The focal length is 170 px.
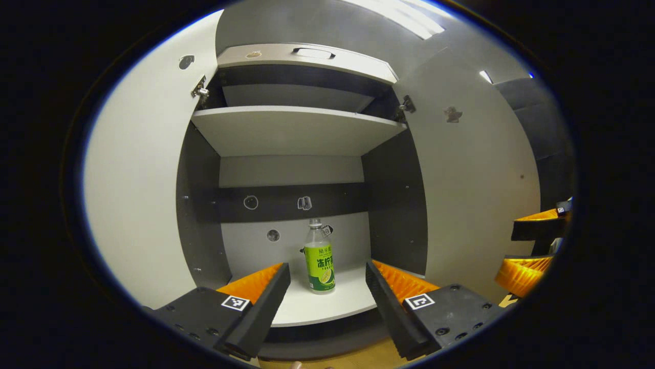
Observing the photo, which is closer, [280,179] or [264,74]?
[264,74]

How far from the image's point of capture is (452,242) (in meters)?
0.241

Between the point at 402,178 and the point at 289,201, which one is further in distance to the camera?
the point at 289,201

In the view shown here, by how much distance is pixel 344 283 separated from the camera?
376mm

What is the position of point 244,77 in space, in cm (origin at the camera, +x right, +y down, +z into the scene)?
(-20.9, -31.7, 28.7)

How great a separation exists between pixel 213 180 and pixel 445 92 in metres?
0.618

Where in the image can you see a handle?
(313, 53)

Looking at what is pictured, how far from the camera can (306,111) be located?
11.37 inches

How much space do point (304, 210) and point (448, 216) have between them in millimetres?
396

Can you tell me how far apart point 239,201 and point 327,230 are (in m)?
0.294

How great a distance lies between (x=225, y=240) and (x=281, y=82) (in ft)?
1.776

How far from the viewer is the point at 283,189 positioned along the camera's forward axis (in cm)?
48.9

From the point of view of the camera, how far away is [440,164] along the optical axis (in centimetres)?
27.3

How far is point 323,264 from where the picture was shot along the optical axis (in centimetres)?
31.5

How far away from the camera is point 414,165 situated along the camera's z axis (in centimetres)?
35.4

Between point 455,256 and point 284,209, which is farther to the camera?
point 284,209

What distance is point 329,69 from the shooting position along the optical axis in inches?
12.23

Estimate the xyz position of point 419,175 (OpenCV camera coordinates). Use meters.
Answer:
(0.217, -0.030, 0.338)

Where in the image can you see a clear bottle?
[319, 261]
